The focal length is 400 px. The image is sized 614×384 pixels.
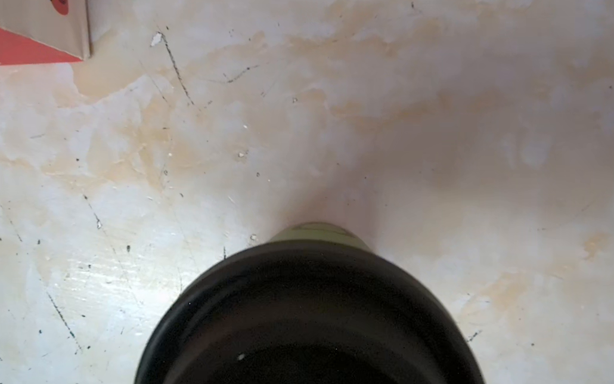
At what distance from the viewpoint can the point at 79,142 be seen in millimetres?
198

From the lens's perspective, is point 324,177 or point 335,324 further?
point 324,177

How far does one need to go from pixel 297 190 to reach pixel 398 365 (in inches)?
5.18

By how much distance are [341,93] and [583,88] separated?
0.116 metres

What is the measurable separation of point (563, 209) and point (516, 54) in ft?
0.248

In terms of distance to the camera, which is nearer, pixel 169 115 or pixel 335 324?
pixel 335 324

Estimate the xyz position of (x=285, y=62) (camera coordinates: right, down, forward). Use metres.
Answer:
(-0.011, -0.058, 0.195)

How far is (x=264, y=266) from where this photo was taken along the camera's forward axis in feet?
0.287

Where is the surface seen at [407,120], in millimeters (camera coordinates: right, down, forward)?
(48, -33, 199)

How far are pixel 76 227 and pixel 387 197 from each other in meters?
0.160

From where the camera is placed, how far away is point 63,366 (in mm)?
212

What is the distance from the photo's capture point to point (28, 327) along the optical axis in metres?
0.209

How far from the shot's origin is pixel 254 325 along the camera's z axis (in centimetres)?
7.6

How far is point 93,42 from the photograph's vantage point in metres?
0.192

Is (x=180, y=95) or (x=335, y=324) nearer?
(x=335, y=324)

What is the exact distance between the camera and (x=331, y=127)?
19.9cm

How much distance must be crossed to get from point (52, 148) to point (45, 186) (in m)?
0.019

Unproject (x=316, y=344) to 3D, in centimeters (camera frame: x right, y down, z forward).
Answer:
(0.2, 2.7, 7.6)

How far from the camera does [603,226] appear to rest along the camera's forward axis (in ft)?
0.680

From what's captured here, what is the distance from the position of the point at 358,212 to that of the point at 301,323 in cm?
13.2

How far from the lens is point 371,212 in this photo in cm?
20.4
